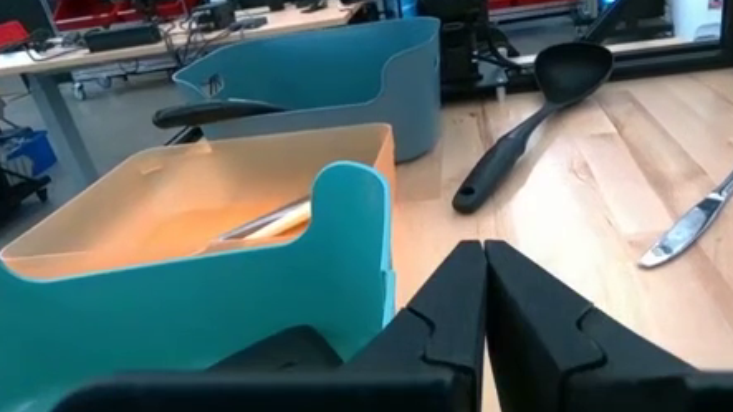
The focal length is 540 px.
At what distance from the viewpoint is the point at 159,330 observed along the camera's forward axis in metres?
0.339

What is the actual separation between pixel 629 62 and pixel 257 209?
50.3 centimetres

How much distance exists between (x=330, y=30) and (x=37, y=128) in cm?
315.6

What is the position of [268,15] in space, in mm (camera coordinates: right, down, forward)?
(-402, -797, 2262)

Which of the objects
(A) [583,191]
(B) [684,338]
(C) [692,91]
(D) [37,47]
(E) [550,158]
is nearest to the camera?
(B) [684,338]

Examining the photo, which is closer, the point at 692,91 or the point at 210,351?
the point at 210,351

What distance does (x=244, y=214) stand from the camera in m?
0.528

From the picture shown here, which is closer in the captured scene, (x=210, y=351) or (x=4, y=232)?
(x=210, y=351)

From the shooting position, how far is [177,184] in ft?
1.810

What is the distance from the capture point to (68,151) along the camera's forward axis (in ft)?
9.019

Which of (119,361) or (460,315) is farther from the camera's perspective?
(119,361)

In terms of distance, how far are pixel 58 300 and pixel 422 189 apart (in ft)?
0.958

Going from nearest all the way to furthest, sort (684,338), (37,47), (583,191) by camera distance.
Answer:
1. (684,338)
2. (583,191)
3. (37,47)

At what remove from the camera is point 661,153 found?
1.540ft

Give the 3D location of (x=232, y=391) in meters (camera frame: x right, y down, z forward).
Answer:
(-0.009, 0.012, 0.037)

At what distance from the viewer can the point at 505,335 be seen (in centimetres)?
8.1

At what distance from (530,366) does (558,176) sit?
1.423 ft

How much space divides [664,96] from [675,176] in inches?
8.11

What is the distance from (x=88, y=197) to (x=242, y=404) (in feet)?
1.590

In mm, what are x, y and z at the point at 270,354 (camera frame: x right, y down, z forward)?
(-51, 81, 307)

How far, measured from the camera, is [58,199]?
113.41 inches

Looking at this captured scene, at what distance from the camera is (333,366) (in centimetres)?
29.0

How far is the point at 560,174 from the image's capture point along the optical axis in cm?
47.4
